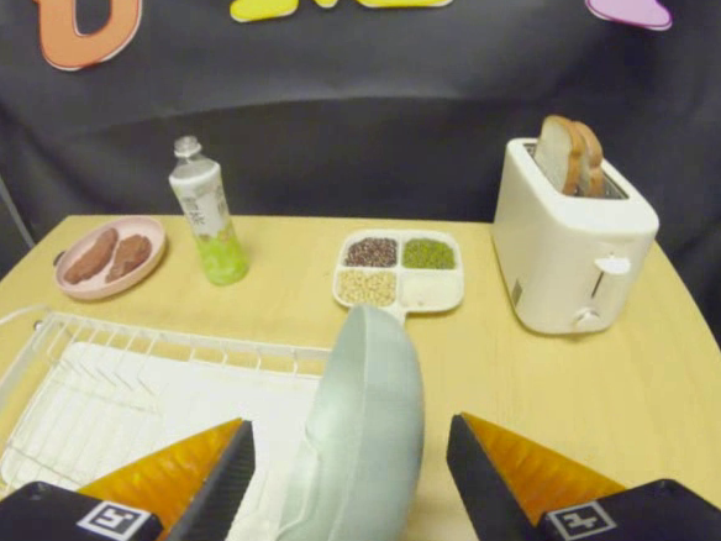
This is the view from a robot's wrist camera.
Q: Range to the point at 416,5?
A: Roughly 46 cm.
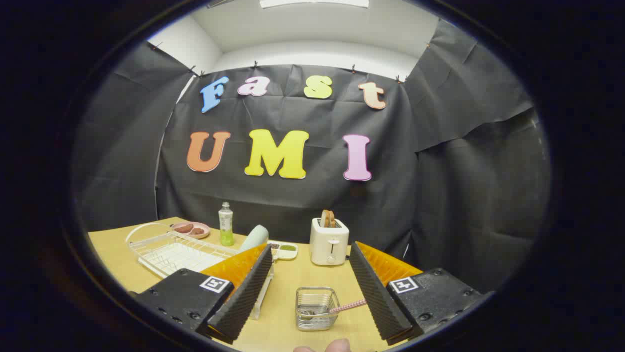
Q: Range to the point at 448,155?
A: Roughly 57 cm.
